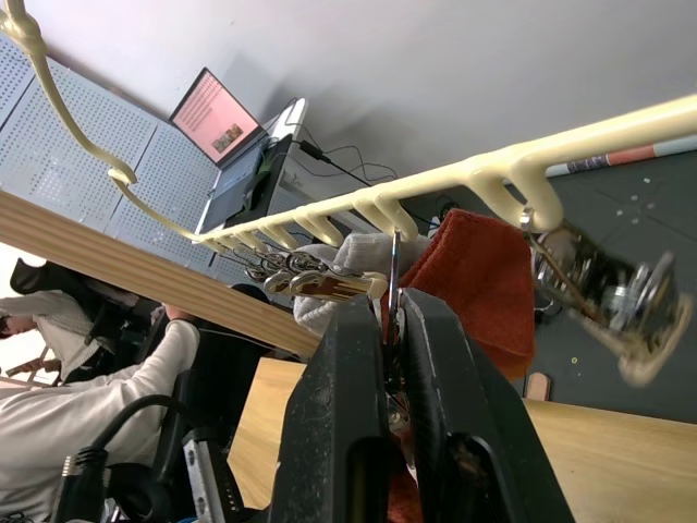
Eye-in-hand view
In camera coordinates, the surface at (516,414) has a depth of 6.4 centimeters.
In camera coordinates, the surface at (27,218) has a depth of 41.5 centimeters.
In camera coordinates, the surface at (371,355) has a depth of 7.1 centimeters.
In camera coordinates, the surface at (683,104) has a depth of 8.2 centimeters.
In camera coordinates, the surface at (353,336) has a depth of 7.5 centimeters.
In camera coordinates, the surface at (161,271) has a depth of 48.6 centimeters.
